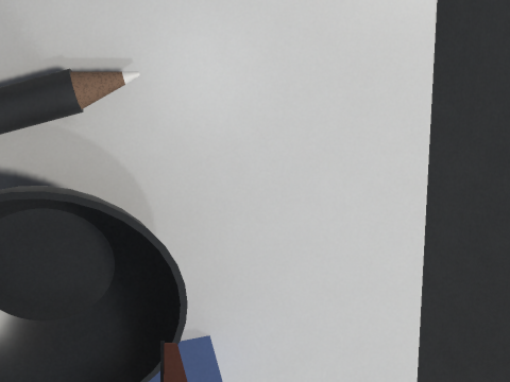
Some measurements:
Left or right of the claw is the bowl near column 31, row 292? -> Left.
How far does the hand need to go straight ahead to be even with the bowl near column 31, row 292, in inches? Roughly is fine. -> Still 4 inches.
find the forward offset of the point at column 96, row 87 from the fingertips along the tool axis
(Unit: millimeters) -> Around 84 millimeters forward.
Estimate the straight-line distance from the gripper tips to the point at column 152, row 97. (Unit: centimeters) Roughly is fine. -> Roughly 11 centimeters.
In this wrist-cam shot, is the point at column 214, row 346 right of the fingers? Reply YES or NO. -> YES
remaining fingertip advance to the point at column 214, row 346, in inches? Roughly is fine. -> 4 inches or so.
